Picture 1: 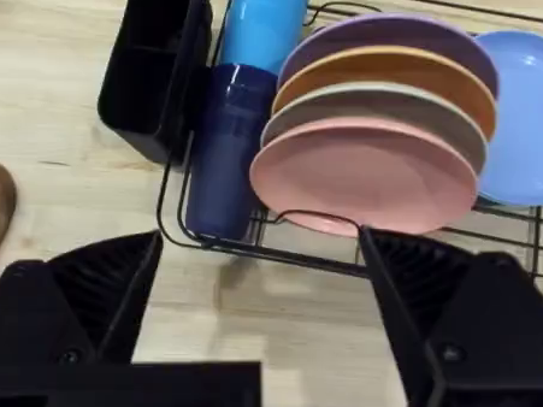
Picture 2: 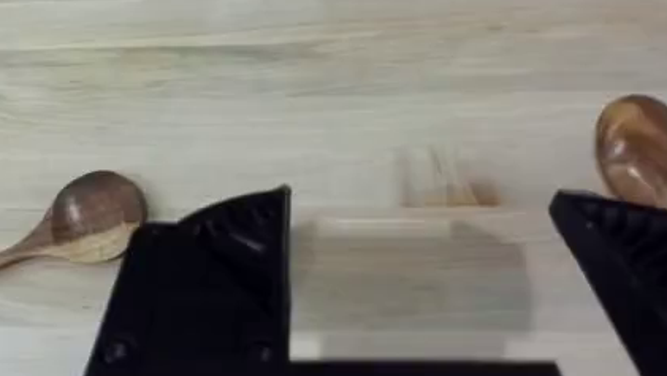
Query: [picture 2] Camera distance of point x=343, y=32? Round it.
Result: 47 centimeters or so.
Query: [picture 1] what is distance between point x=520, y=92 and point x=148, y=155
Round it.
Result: My estimate is 38 centimeters.
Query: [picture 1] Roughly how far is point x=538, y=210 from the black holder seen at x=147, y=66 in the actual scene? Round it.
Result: Roughly 40 centimeters in a straight line.
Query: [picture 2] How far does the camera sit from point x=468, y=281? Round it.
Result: That's 44 centimeters.
